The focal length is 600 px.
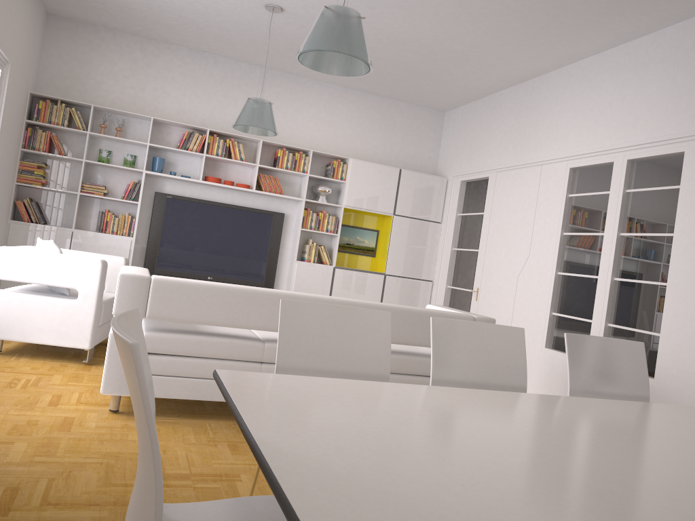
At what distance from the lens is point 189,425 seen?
361 centimetres

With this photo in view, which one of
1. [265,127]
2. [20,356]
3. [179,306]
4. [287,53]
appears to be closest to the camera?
[179,306]

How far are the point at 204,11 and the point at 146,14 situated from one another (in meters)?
0.81

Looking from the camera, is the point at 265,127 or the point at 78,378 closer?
the point at 78,378

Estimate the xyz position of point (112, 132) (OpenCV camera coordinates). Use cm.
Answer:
(-286, -140, 732)

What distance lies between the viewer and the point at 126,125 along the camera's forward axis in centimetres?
738

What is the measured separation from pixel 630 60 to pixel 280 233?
14.8 feet

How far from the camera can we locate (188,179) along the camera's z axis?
7361 mm

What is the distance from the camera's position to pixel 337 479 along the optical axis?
107 centimetres

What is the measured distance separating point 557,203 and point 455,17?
214cm

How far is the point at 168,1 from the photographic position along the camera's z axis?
6.21 metres

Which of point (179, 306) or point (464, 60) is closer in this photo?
point (179, 306)

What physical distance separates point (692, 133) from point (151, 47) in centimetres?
609

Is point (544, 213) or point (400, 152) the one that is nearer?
point (544, 213)

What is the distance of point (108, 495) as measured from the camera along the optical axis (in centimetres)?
251

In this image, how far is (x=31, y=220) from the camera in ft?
22.8

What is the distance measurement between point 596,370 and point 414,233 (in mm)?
5605

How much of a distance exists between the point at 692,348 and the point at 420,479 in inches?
164

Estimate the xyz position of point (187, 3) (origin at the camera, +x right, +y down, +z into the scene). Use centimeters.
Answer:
(-165, -252, 619)

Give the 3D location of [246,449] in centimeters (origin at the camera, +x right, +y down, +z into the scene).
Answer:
(-56, 111, 332)

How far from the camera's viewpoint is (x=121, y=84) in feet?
24.4

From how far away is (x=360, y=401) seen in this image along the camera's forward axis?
5.57 ft

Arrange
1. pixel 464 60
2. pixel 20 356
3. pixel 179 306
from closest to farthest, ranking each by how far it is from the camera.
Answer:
pixel 179 306
pixel 20 356
pixel 464 60
